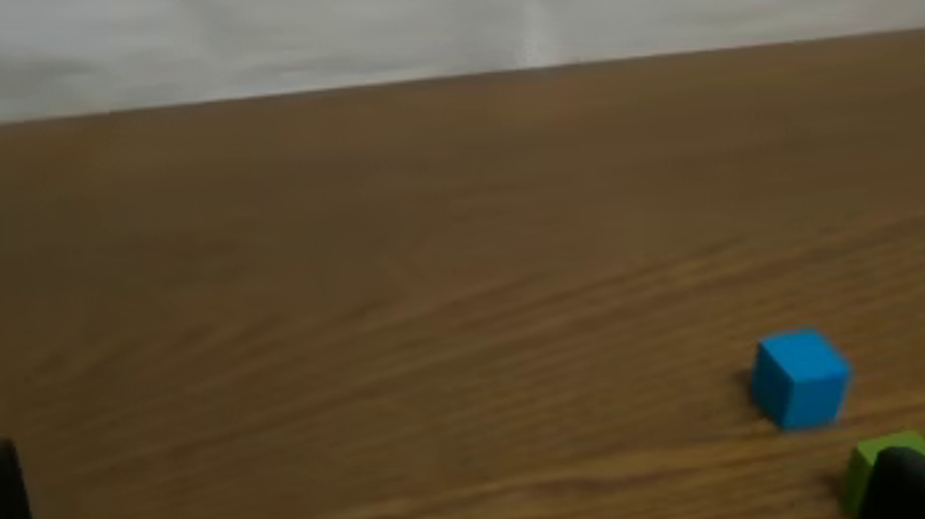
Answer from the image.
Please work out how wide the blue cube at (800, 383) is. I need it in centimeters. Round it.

4

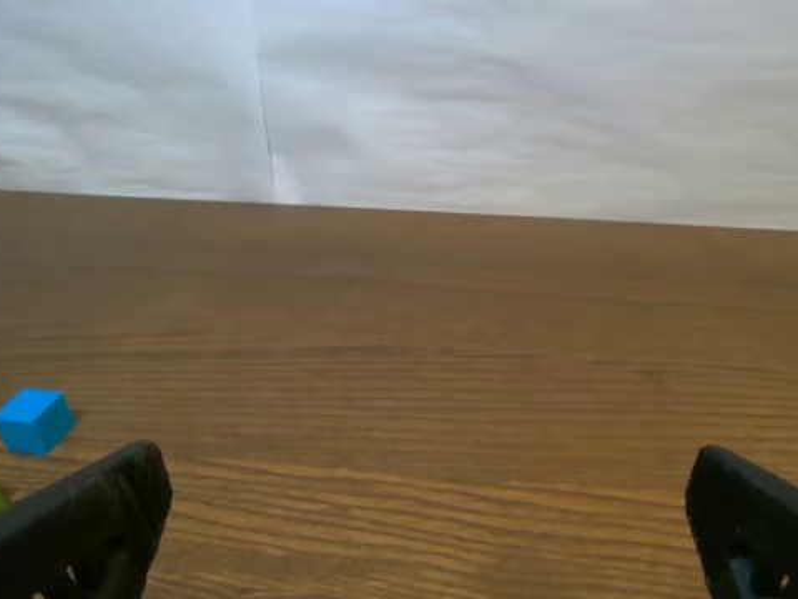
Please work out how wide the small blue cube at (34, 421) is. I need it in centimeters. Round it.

4

